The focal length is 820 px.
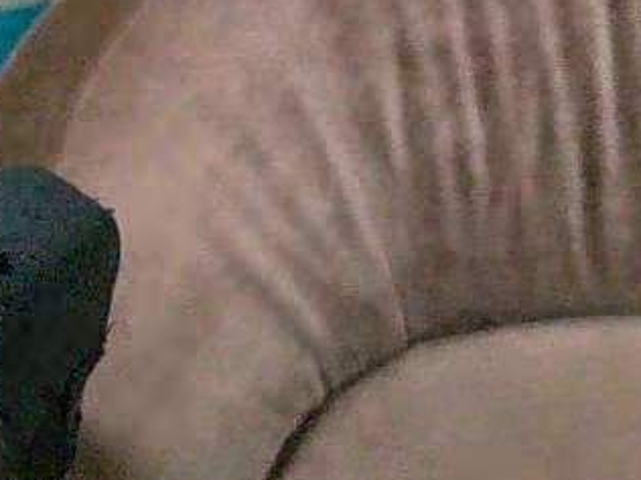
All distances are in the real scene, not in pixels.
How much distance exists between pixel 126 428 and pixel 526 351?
0.307 meters

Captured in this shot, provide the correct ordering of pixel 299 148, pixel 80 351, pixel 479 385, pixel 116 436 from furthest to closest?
pixel 479 385 > pixel 299 148 > pixel 116 436 > pixel 80 351

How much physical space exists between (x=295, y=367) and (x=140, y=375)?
13.4cm

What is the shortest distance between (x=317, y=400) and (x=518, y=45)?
0.936 ft

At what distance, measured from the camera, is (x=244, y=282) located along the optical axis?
1.678 ft

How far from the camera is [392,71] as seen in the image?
540 mm

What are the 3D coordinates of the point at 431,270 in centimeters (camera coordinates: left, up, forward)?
(-8.0, -2.1, 59.9)

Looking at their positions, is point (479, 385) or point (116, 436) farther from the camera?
point (479, 385)

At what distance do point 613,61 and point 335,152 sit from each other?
0.198m

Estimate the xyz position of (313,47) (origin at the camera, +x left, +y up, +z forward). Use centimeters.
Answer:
(0.5, 12.6, 52.5)

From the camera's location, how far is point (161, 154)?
0.470m

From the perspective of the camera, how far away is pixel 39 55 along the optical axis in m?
0.483

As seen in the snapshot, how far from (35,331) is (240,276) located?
43.4 cm

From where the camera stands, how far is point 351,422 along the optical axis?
0.600 m

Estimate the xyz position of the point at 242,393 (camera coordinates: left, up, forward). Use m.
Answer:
(0.048, -0.094, 0.523)

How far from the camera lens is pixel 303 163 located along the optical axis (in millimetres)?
532

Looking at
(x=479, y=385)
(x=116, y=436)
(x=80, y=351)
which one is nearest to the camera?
(x=80, y=351)

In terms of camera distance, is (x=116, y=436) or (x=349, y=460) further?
(x=349, y=460)

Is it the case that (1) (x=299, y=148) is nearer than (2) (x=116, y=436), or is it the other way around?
(2) (x=116, y=436)

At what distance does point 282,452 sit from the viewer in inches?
23.25

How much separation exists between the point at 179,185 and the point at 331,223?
0.393 ft

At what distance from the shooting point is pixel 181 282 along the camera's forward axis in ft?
1.559

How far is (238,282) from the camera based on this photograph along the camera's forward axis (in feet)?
1.669
